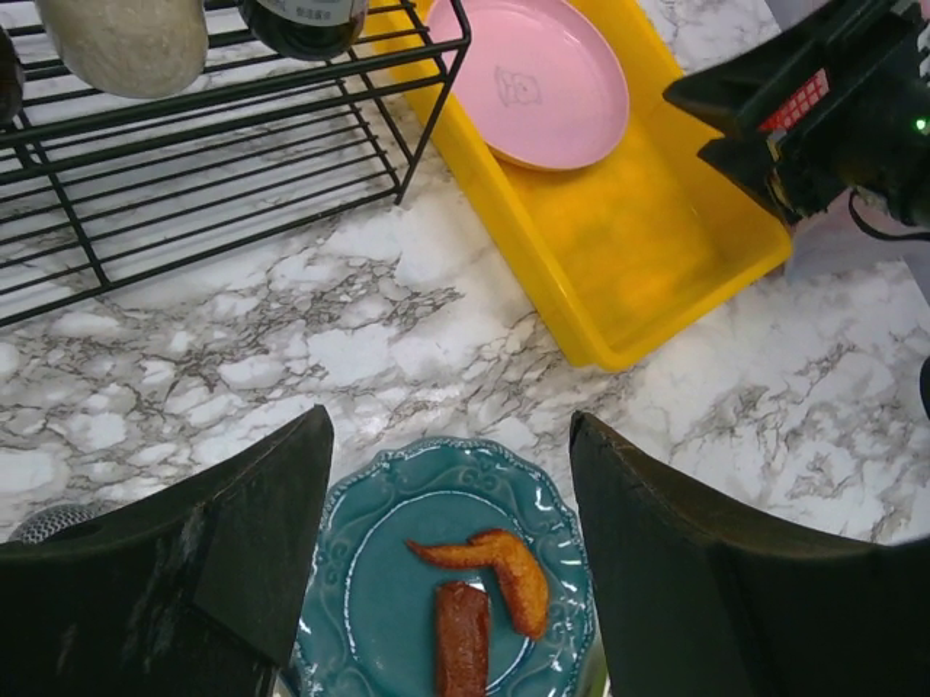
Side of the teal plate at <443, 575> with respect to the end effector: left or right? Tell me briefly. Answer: left
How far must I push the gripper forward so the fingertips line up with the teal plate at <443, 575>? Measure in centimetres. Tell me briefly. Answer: Roughly 4.7 centimeters ahead of the tips.
